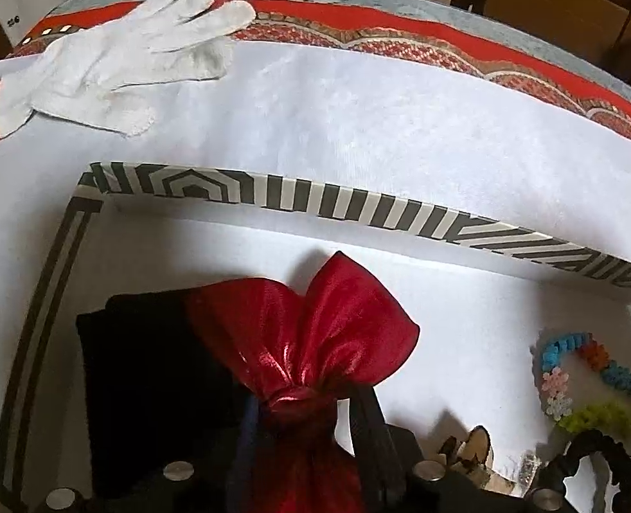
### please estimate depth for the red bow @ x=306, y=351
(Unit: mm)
The camera is 124 mm from the red bow @ x=306, y=351.

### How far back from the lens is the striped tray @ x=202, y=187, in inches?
The depth is 5.7 in.

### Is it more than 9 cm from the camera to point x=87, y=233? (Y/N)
Y.

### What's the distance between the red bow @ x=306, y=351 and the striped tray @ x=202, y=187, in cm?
About 7.2 cm, straight-line.

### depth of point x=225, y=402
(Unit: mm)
The camera is 110 mm from point x=225, y=402.

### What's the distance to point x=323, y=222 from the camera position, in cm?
It's about 15.7 cm away.

